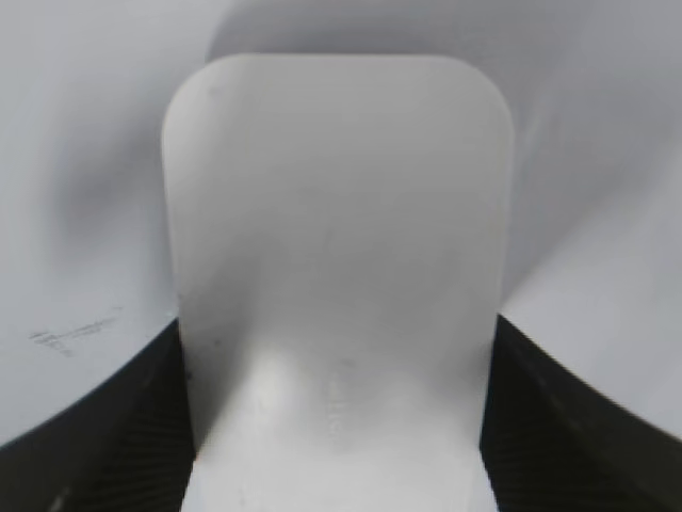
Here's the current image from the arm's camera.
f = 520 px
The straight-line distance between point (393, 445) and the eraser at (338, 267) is 4 cm.
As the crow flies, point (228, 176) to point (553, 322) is 11 cm.
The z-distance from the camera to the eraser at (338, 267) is 10 cm.
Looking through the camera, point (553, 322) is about 16 cm away.
